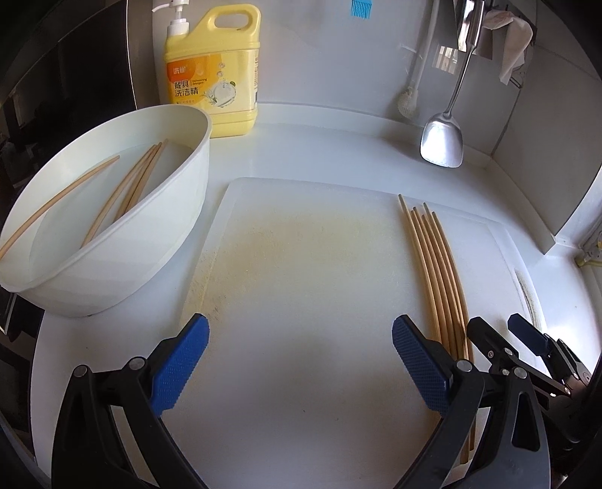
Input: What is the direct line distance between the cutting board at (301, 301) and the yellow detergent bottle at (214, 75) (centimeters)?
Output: The actual distance between the cutting board at (301, 301) and the yellow detergent bottle at (214, 75) is close to 30.9cm.
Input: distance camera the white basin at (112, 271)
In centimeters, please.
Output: The estimated depth of the white basin at (112, 271) from the camera is 11.1cm.
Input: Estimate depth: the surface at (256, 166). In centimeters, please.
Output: In this image, the depth of the surface at (256, 166) is roughly 27.0cm.
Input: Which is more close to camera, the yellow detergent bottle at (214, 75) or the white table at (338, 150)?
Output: The yellow detergent bottle at (214, 75) and the white table at (338, 150) differ in depth, and the closer of them is the yellow detergent bottle.
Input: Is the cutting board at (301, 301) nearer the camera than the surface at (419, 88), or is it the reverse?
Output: Of the two, the cutting board at (301, 301) and the surface at (419, 88), the one nearest the camera is the cutting board at (301, 301).
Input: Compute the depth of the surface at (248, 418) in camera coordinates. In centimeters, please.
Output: In this image, the depth of the surface at (248, 418) is roughly 10.6cm.
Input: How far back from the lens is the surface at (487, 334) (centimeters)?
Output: Relative to the camera, the surface at (487, 334) sits at a depth of 11.4cm.
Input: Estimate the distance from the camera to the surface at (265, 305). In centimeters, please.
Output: The surface at (265, 305) has a depth from the camera of 15.2cm.
